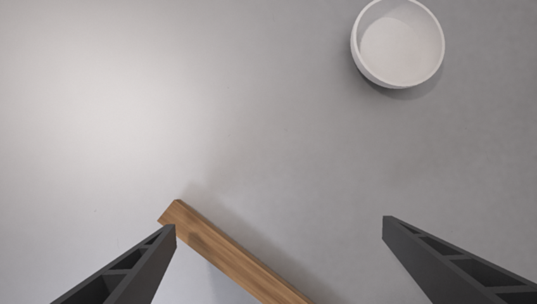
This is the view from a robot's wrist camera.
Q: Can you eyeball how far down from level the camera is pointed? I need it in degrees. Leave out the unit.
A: 81
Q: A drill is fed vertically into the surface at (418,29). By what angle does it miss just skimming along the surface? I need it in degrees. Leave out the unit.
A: 31
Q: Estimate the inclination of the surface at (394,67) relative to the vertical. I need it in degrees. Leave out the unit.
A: 90
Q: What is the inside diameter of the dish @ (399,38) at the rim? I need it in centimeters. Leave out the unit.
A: 6
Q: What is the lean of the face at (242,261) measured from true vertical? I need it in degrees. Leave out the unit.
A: 90
